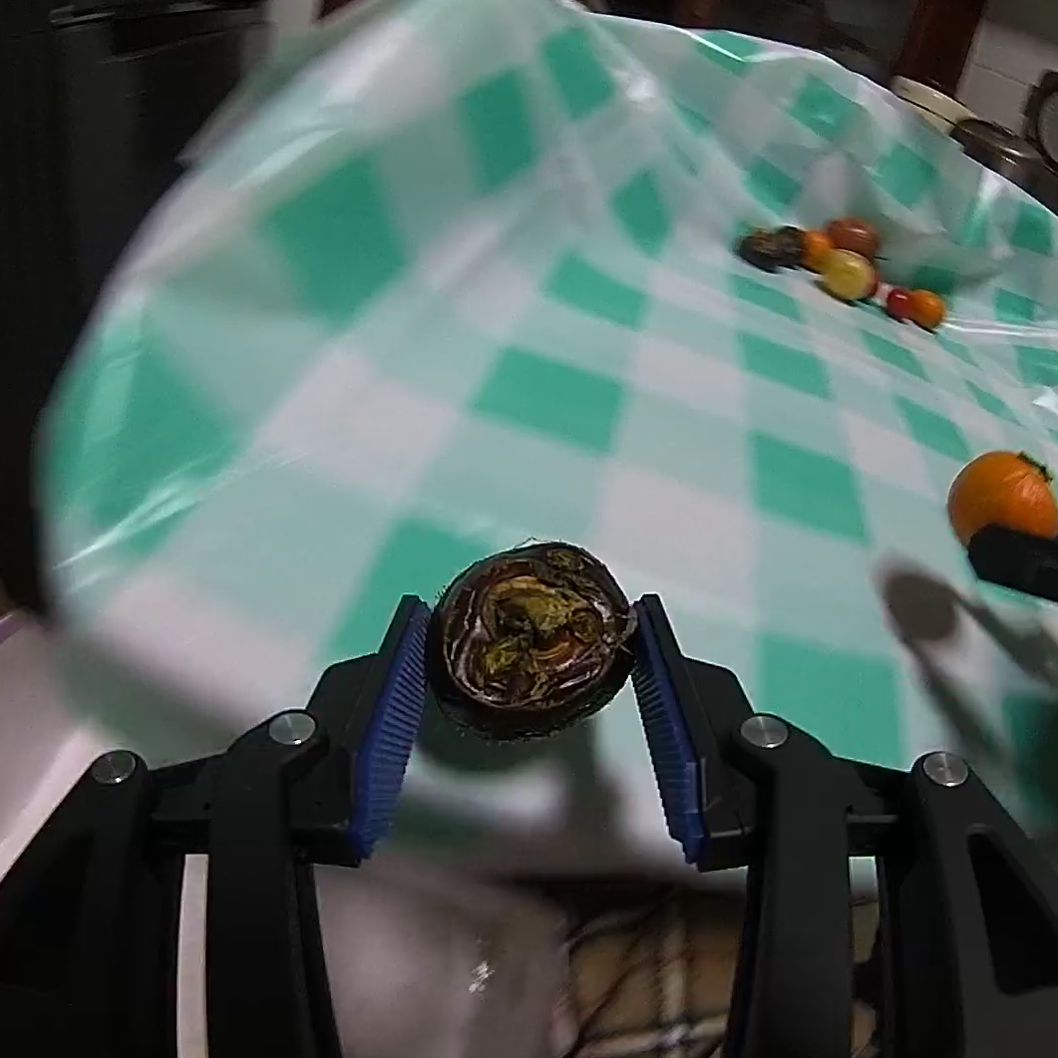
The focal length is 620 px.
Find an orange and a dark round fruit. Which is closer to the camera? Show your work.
Orange: at (1004, 488), depth ≈ 15.8 cm
Dark round fruit: at (528, 645), depth ≈ 10.5 cm
Compare the depths: 10.5 < 15.8
Closer: dark round fruit
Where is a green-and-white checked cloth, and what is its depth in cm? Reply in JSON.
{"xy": [444, 307], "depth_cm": 26.8}
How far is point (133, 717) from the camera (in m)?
0.117
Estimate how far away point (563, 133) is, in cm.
32.7
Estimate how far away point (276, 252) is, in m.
0.199
